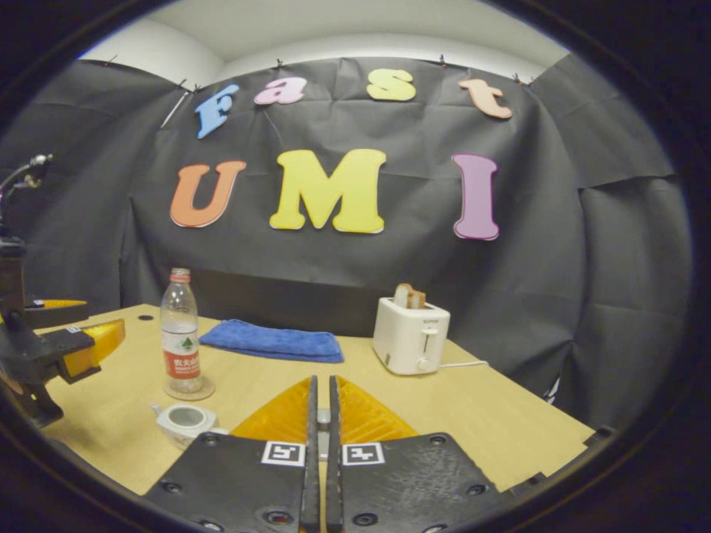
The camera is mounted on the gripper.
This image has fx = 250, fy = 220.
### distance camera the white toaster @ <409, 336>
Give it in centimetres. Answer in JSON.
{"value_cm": 49}

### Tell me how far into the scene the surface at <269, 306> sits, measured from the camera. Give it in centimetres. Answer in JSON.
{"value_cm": 79}

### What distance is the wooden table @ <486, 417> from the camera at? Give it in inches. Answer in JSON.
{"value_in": 12}

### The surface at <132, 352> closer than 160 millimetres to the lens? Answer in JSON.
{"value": false}

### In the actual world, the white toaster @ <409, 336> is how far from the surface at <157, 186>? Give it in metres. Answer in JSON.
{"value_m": 1.17}

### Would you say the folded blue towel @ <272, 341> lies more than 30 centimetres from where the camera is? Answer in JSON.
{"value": true}

